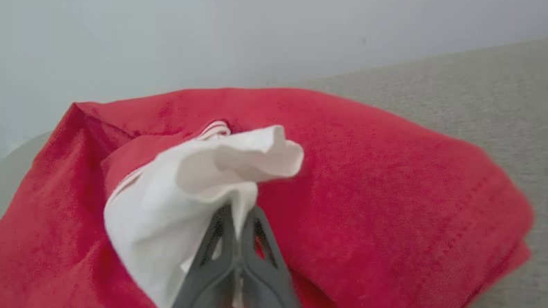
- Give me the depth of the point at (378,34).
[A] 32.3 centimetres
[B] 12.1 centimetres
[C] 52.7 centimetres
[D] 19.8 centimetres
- C
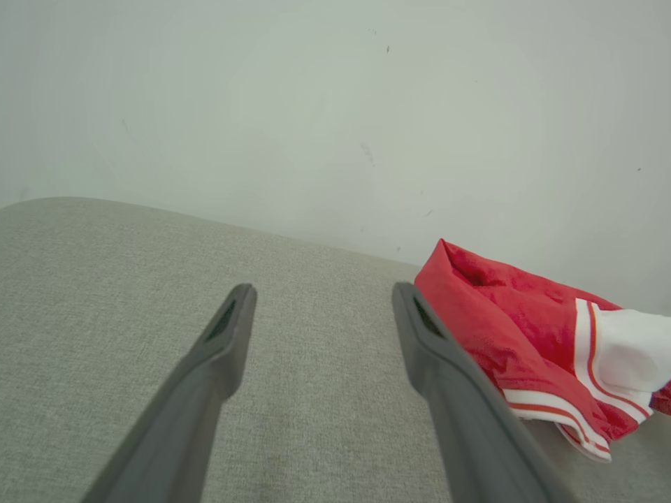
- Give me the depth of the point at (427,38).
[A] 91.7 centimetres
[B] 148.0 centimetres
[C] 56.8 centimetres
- C
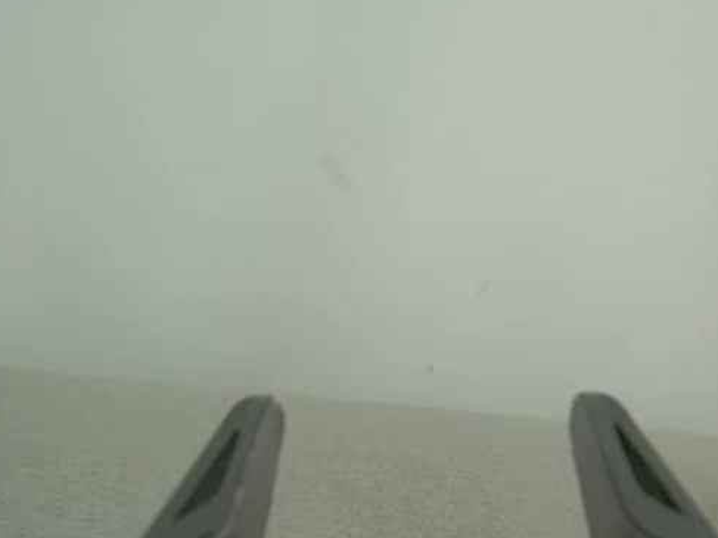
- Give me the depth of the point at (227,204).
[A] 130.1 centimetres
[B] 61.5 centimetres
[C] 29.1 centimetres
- B
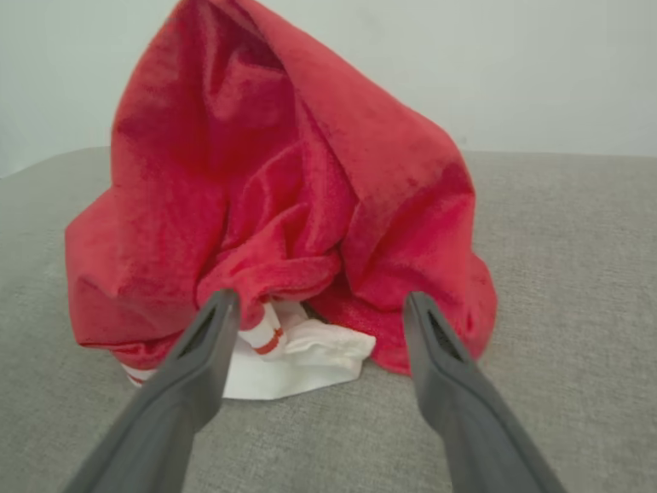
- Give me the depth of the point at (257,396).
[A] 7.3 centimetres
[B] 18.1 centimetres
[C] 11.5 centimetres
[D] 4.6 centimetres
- B
